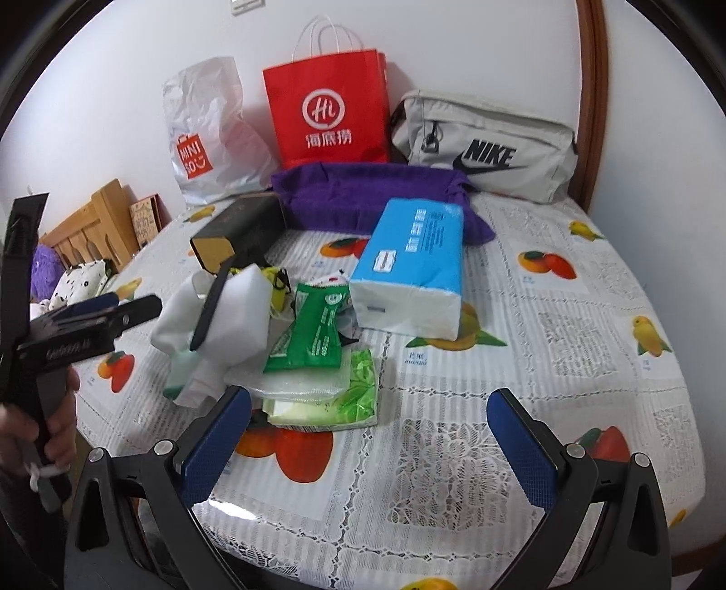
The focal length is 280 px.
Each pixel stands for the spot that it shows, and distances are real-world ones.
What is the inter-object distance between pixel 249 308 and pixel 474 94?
64.4cm

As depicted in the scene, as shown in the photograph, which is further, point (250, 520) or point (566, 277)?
point (566, 277)

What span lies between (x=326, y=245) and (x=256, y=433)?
0.25m

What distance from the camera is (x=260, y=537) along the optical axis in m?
0.12

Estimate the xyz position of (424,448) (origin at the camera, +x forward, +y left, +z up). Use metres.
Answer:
(0.169, -0.038, -0.094)

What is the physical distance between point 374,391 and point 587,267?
1.089 feet

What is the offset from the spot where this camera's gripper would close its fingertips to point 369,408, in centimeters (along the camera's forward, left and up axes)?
(4.4, 0.1, -2.8)

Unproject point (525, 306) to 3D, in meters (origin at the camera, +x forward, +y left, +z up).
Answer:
(0.252, -0.158, 0.002)

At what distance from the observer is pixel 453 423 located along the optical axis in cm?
17.9

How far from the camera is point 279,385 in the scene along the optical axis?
174mm

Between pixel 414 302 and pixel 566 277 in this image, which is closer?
pixel 414 302

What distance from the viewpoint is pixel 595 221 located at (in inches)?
20.23

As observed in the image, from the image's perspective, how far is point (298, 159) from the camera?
0.53m

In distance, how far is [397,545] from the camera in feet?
0.40

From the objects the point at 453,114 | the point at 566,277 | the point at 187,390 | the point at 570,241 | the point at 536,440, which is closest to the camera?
the point at 536,440

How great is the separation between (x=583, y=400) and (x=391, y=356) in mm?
171

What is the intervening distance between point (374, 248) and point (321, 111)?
1.316 feet

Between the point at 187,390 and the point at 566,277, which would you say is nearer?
the point at 187,390

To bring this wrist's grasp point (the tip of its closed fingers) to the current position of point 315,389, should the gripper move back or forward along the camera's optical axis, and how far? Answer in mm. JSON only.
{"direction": "forward", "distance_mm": 39}

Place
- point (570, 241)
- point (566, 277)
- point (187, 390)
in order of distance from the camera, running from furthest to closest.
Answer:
point (570, 241), point (566, 277), point (187, 390)

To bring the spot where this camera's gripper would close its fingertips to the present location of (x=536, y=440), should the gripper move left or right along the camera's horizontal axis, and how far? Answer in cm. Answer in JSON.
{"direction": "right", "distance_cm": 5.1}

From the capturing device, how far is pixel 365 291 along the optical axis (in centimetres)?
21.8

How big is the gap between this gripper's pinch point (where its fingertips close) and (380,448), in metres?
0.07

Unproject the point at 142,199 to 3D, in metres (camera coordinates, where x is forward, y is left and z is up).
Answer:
(0.712, 0.831, 0.401)

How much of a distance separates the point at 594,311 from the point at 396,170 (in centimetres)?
41.0

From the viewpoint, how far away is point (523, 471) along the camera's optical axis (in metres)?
0.07

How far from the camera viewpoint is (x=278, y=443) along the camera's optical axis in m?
0.18
